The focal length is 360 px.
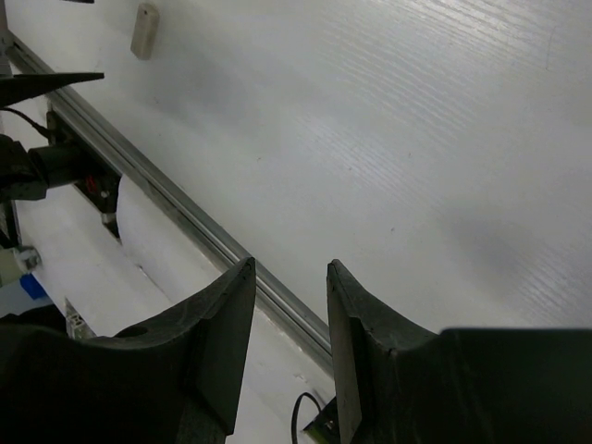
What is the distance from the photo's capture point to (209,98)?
1.199 ft

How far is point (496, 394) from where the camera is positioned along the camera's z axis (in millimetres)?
30

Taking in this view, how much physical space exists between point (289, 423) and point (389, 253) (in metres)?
0.299

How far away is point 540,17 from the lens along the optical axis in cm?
19.6

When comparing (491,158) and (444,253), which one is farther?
(444,253)

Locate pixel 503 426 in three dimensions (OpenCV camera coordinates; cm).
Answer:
(1.6, 1.7, 2.9)

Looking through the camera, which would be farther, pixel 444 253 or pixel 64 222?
pixel 64 222

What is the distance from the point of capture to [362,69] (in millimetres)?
264

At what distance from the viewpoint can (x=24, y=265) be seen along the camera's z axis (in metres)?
0.856

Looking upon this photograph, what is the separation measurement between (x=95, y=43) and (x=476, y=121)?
0.464 metres

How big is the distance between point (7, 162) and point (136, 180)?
15.4 cm

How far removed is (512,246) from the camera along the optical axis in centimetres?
24.1

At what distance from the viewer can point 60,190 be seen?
673 millimetres

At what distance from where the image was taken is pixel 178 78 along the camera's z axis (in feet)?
1.258

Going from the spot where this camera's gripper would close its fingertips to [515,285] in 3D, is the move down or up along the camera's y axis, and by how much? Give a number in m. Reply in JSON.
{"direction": "down", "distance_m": 0.026}

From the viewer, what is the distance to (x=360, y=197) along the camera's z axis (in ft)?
0.982

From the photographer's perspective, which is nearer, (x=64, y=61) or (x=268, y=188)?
(x=268, y=188)

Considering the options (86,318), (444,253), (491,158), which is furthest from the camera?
(86,318)

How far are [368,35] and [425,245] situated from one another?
0.158 meters

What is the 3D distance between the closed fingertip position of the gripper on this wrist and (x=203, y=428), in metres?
0.077

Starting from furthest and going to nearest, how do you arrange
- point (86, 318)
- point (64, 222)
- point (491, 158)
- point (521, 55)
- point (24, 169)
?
1. point (86, 318)
2. point (64, 222)
3. point (24, 169)
4. point (491, 158)
5. point (521, 55)

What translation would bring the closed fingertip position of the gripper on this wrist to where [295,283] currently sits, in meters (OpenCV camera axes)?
(-0.003, 0.048, 0.230)

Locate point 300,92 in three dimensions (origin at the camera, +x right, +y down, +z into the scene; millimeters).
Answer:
(-3, -105, 301)

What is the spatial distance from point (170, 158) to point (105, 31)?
0.564 feet

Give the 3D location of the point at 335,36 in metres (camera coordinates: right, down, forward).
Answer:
(0.023, -0.135, 0.267)

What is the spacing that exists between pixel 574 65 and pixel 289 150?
209 mm

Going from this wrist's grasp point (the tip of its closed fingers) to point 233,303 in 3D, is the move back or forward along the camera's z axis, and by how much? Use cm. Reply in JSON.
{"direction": "back", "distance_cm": 4.3}
